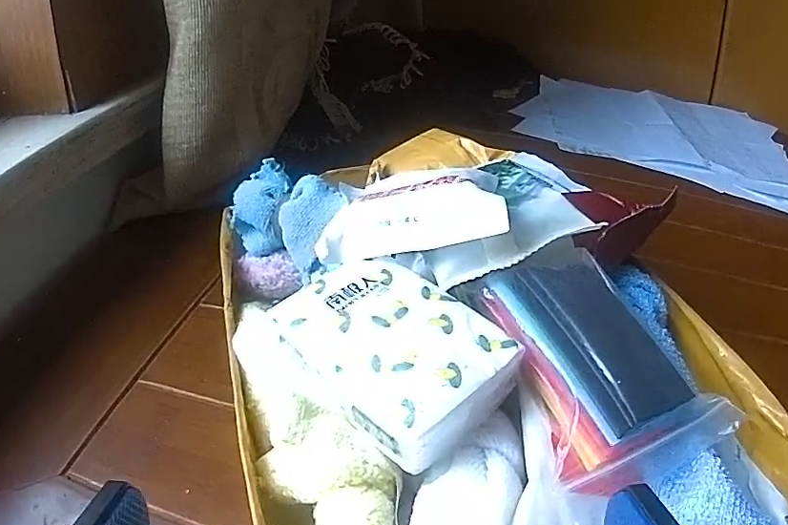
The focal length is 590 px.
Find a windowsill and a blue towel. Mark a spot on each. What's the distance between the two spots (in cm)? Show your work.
Windowsill: pixel (6, 162), depth ≈ 27.6 cm
Blue towel: pixel (260, 193), depth ≈ 26.3 cm
Offset across the image ≈ 15.9 cm
Depth offset = 27.6 − 26.3 = 1.3 cm
Total distance = √(offset across the image² + depth offset²) = √(15.9² + 1.3²) = 16.0 cm
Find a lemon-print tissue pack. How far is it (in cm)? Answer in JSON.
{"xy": [414, 366], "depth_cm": 17.1}
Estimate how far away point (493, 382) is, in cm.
16.8
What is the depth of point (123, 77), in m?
0.351
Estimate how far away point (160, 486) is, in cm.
22.3
